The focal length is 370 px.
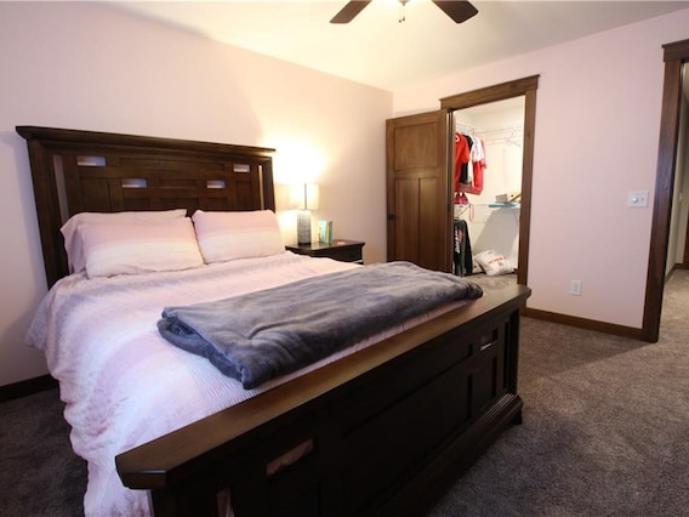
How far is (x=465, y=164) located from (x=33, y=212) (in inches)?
167

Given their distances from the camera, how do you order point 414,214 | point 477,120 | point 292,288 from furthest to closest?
point 477,120 > point 414,214 > point 292,288

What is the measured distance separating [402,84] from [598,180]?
2204 millimetres

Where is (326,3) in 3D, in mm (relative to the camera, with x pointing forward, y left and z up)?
(2297, 107, 1601)

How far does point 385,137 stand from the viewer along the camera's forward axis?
4.18 meters

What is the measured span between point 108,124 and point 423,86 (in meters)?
2.96

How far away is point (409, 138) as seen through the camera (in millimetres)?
3980

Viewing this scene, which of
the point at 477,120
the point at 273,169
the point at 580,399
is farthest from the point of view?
the point at 477,120

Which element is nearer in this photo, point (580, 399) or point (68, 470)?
point (68, 470)

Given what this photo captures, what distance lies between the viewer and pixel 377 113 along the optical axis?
4.07 meters

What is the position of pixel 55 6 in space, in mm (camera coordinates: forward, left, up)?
(2192, 1681, 1465)

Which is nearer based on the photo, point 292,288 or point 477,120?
point 292,288

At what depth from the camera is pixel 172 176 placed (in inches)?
105

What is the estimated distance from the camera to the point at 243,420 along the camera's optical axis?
764 millimetres

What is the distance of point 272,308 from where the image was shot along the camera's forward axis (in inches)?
48.3

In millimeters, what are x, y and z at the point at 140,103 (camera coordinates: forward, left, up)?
(2527, 1379, 1046)

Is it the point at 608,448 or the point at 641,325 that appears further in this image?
the point at 641,325

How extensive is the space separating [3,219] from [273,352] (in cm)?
220

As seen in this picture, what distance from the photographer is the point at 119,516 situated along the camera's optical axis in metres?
0.84

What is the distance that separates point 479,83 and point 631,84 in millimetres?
1221

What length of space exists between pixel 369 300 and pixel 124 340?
79 centimetres

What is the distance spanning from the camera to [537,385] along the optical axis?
2.11 m

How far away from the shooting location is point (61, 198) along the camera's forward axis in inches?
90.6
